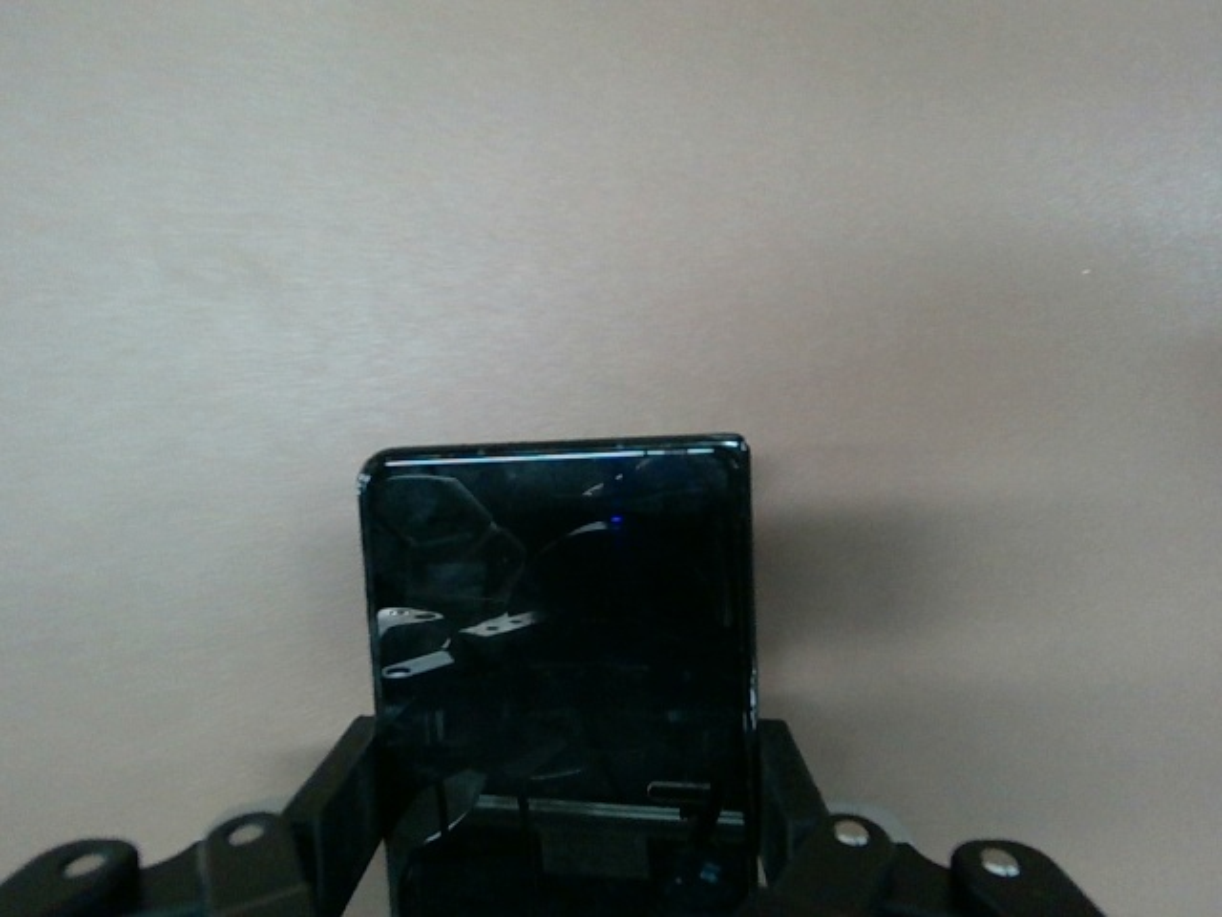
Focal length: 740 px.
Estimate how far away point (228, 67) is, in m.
0.155
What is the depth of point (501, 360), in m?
0.164
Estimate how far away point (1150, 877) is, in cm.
18.6
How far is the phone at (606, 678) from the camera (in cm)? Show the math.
Actual span ≈ 6.8 cm
Endpoints: (375, 689), (755, 672)
Span in the image = √((755 - 375)² + (689 - 672)²) = 380 px
Distance from the camera = focal length × actual span / span in the image = 740 × 6.8 / 380 = 13.2 cm
